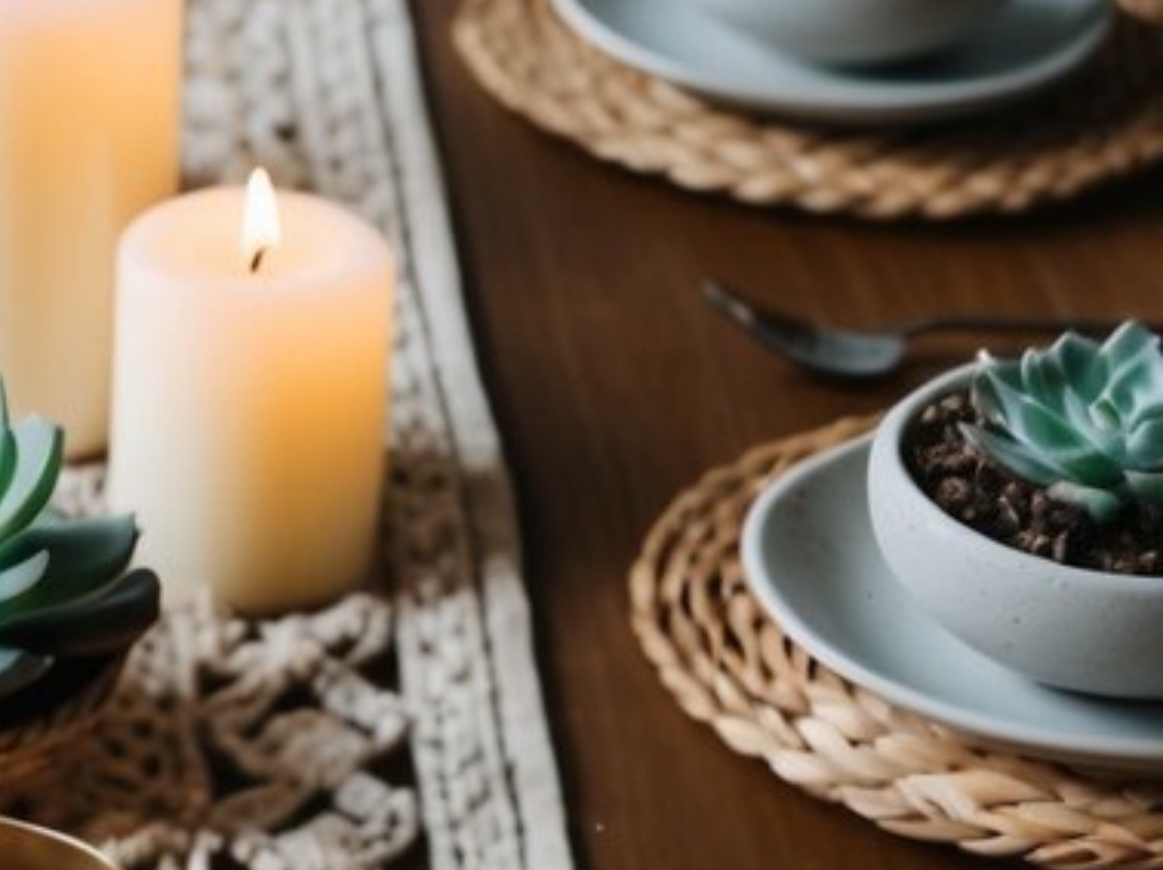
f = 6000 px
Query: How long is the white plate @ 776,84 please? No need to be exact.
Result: 0.2 meters.
